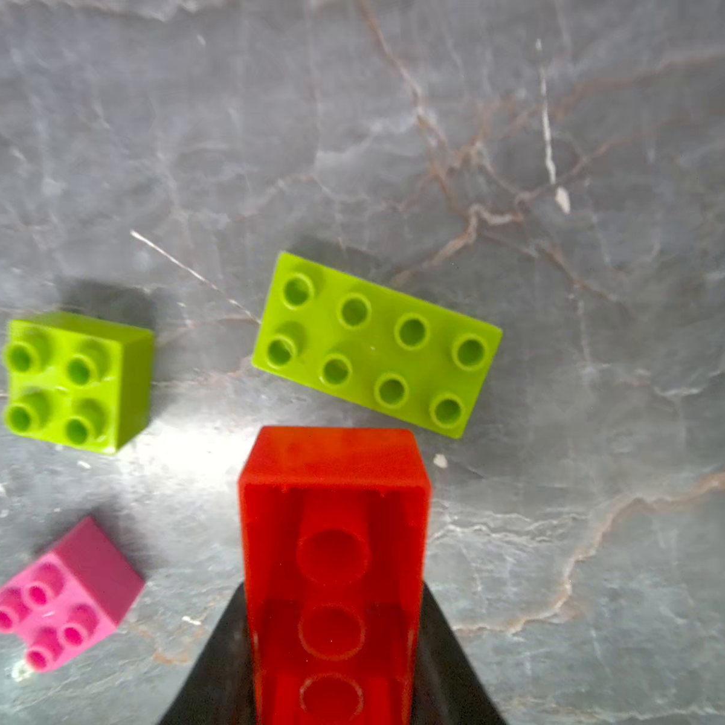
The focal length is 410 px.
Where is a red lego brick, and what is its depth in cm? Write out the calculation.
Position in the image: (331, 487)
Endpoints: (245, 576), (422, 576)
Size in pixels = 422 - 245 = 177 px
Actual size ≈ 3.1 cm
Depth = focal length · actual size / size in pixels = 410 · 3.1 / 177 = 7.2 cm
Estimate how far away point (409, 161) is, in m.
0.111
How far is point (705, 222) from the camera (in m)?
0.108
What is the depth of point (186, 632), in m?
0.151
